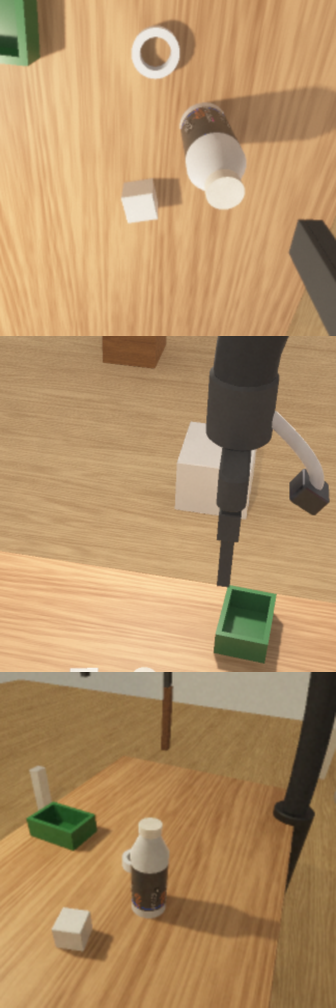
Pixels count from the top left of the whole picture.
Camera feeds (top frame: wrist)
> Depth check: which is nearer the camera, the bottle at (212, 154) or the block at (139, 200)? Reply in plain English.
In the depth comparison of the bottle at (212, 154) and the block at (139, 200), the closer one is the bottle.
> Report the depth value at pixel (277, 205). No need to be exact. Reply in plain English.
The range from the camera to pixel (277, 205) is 46 centimeters.
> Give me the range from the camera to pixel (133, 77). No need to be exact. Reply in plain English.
Measured from the camera, pixel (133, 77) is 38 centimeters away.
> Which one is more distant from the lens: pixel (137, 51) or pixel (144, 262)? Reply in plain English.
In terms of distance to the camera, between pixel (137, 51) and pixel (144, 262) the larger belongs to pixel (144, 262).
